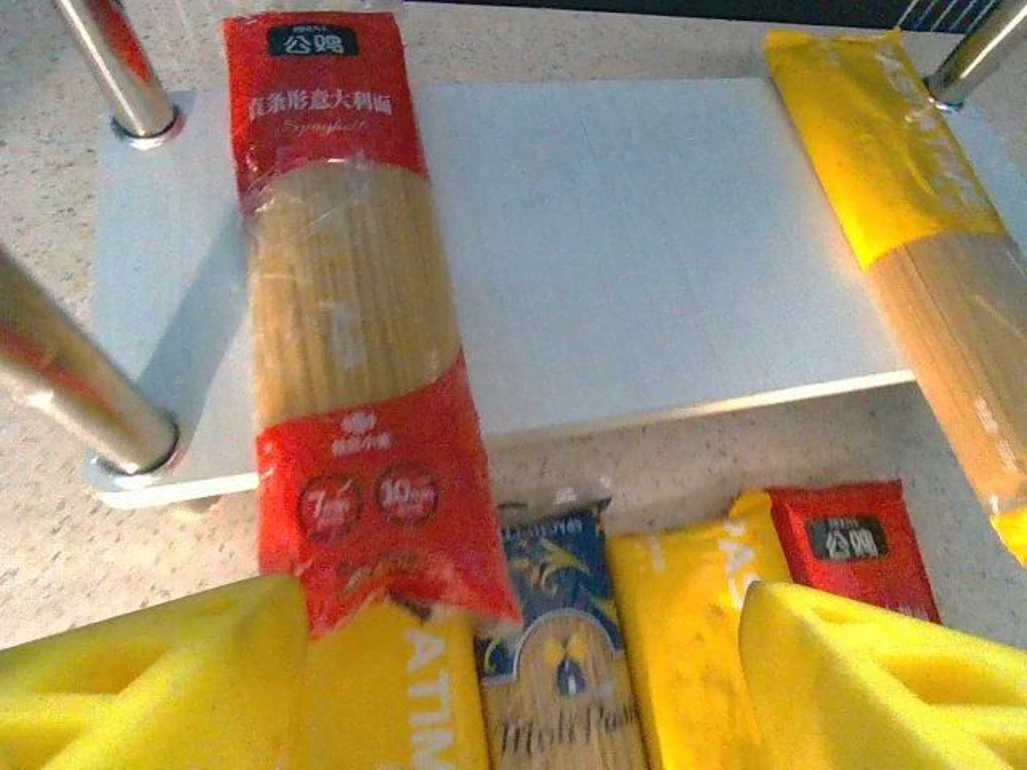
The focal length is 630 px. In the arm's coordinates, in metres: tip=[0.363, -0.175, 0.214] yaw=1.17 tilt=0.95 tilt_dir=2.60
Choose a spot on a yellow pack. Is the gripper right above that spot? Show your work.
Yellow pack: pixel (682, 581)
Going straight down, the gripper lands at: (440, 663)
Error right in the image ≈ 0.104 m
Error up in the image ≈ 0.036 m
Image right, in the arm's axes = (cos(yaw), sin(yaw)) = (cos(1.17), sin(1.17)) = (0.390, 0.921)
Image up, in the arm's axes = (-sin(yaw), cos(yaw)) = (-0.921, 0.390)
Move = error right × image right + error up × image up = 0.104 × (0.390, 0.921) + 0.036 × (-0.921, 0.390) = (0.007, 0.110) m
New position = tip + move = (0.363, -0.175) + (0.007, 0.110) = (0.370, -0.065) m
Distance to move = √(0.007² + 0.110²) = 0.110 m
Lined up (within 0.02 m)? 0.110 ≥ 0.02, so no
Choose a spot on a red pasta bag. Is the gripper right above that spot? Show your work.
Red pasta bag: pixel (376, 498)
Going straight down, the gripper lands at: (440, 663)
Error right in the image ≈ -0.028 m
Error up in the image ≈ 0.045 m
Image right, in the arm's axes = (cos(yaw), sin(yaw)) = (cos(1.17), sin(1.17)) = (0.390, 0.921)
Image up, in the arm's axes = (-sin(yaw), cos(yaw)) = (-0.921, 0.390)
Move = error right × image right + error up × image up = -0.028 × (0.390, 0.921) + 0.045 × (-0.921, 0.390) = (-0.052, -0.008) m
New position = tip + move = (0.363, -0.175) + (-0.052, -0.008) = (0.311, -0.183) m
Distance to move = √((-0.052)² + (-0.008)²) = 0.053 m
Lined up (within 0.02 m)? 0.053 ≥ 0.02, so no
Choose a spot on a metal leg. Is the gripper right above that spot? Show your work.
Metal leg: pixel (55, 369)
Going straight down, the gripper lands at: (440, 663)
Error right in the image ≈ -0.112 m
Error up in the image ≈ 0.062 m
Image right, in the arm's axes = (cos(yaw), sin(yaw)) = (cos(1.17), sin(1.17)) = (0.390, 0.921)
Image up, in the arm's axes = (-sin(yaw), cos(yaw)) = (-0.921, 0.390)
Move = error right × image right + error up × image up = -0.112 × (0.390, 0.921) + 0.062 × (-0.921, 0.390) = (-0.101, -0.079) m
New position = tip + move = (0.363, -0.175) + (-0.101, -0.079) = (0.262, -0.254) m
Distance to move = √((-0.101)² + (-0.079)²) = 0.128 m
Lined up (within 0.02 m)? 0.128 ≥ 0.02, so no
